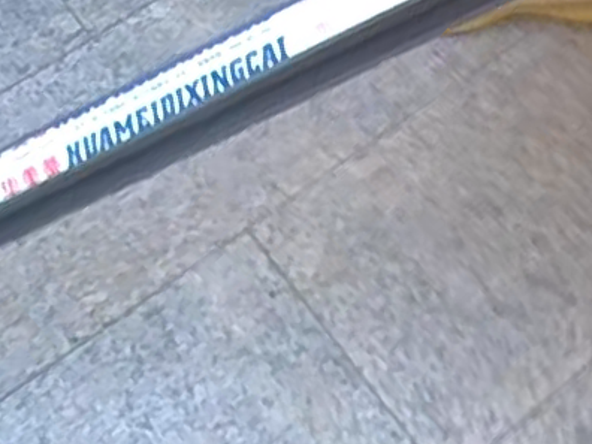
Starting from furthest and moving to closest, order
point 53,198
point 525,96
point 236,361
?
point 525,96 > point 236,361 > point 53,198

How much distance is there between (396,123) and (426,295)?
19.5cm

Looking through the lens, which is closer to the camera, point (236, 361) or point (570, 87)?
point (236, 361)

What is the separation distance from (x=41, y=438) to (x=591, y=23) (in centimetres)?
72.6

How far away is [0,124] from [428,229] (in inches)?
18.55

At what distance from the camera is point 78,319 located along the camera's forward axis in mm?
849

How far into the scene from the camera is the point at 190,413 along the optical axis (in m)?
0.82

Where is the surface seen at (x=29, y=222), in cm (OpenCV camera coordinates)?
(-20.3, 0.0, 65.0)

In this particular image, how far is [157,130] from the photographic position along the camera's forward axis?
0.60 m

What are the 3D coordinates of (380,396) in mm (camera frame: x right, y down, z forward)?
(76, 159, 825)

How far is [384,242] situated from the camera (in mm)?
881

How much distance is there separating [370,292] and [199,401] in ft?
0.63

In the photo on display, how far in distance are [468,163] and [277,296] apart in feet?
0.81

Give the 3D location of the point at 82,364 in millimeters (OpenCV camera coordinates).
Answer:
(-203, 134, 831)

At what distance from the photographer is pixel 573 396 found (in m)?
0.82

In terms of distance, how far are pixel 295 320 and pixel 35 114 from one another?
14.37 inches

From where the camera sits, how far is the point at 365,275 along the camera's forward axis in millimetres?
867

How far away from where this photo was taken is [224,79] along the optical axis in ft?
1.89

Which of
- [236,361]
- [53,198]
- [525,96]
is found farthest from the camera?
[525,96]

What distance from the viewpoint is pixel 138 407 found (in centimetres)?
81.7

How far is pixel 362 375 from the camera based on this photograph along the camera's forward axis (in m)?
0.83

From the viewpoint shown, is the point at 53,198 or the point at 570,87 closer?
the point at 53,198
